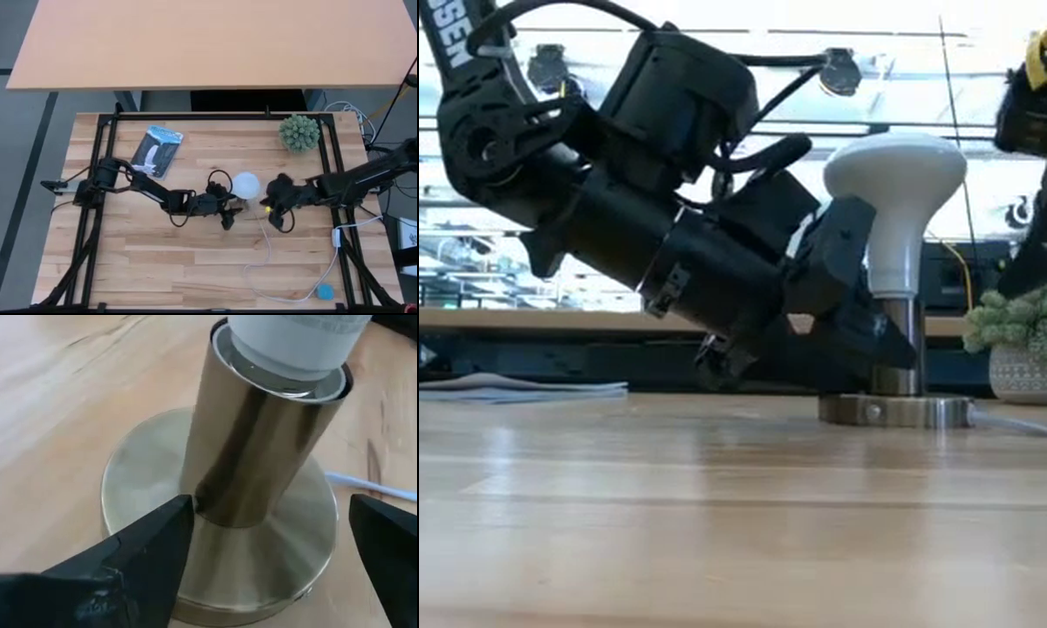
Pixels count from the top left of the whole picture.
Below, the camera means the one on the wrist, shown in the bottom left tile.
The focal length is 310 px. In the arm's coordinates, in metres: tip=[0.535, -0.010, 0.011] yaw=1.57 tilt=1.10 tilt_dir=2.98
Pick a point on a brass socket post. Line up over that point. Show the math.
Brass socket post: pixel (258, 446)
Where the gripper would land: (253, 538)
Error right in the image ≈ -0.012 m
Error up in the image ≈ 0.006 m
Image right, in the arm's axes = (cos(yaw), sin(yaw)) = (cos(1.57), sin(1.57)) = (0.001, 1.000)
Image up, in the arm's axes = (-sin(yaw), cos(yaw)) = (-1.000, 0.001)
Move = error right * image right + error up * image up = -0.012 * (0.001, 1.000) + 0.006 * (-1.000, 0.001) = (-0.006, -0.012) m
Goal = tip + move = (0.535, -0.010) + (-0.006, -0.012) = (0.529, -0.022) m
Length of the move = sqrt((-0.006)^2 + (-0.012)^2) = 0.013 m
Lined up before moving (within 0.02 m)? 0.013 < 0.02, so yes
